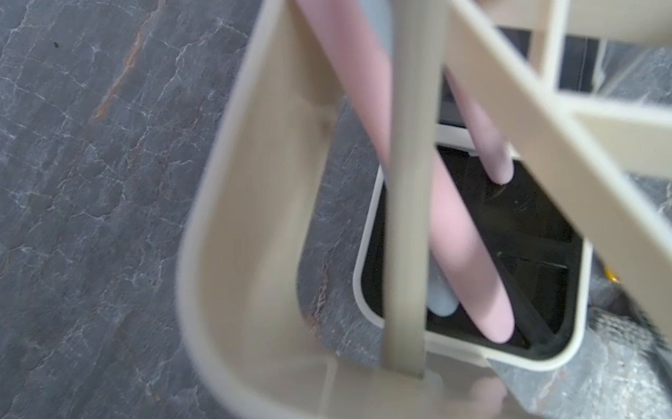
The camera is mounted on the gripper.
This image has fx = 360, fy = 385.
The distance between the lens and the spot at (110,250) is 8.2in.
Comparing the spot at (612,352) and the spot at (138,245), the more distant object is the spot at (138,245).
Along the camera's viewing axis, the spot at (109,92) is 8.8in out.
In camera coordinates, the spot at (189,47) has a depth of 8.3in.
